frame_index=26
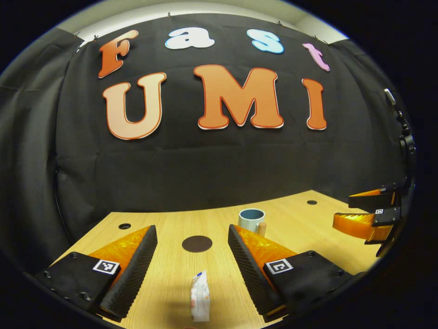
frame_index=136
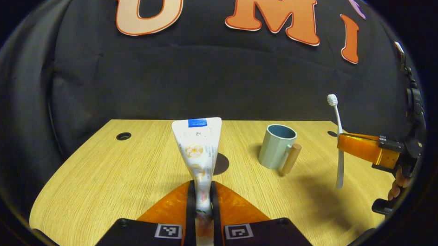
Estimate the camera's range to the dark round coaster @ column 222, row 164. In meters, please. 0.37 meters.
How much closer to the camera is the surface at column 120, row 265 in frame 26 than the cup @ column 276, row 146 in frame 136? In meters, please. 0.27 meters.
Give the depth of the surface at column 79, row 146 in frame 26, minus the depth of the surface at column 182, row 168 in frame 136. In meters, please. 0.10 meters.
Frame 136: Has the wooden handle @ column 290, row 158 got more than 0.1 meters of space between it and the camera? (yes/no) Yes.
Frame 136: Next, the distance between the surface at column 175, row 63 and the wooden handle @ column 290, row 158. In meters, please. 0.49 meters.
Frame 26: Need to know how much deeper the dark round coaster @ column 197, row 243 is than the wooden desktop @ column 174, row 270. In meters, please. 0.12 meters.
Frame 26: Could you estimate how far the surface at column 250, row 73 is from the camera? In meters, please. 0.52 meters.
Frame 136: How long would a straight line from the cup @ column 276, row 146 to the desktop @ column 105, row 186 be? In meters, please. 0.42 meters.
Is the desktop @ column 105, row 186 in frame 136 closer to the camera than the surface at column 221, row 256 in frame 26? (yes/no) Yes.
